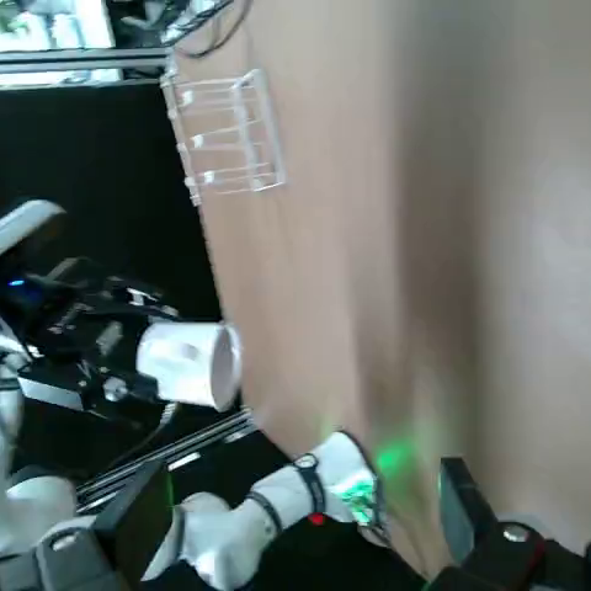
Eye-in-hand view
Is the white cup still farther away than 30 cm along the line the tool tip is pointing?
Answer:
No.
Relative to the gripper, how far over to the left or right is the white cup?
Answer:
Looks like 9.8 cm left.
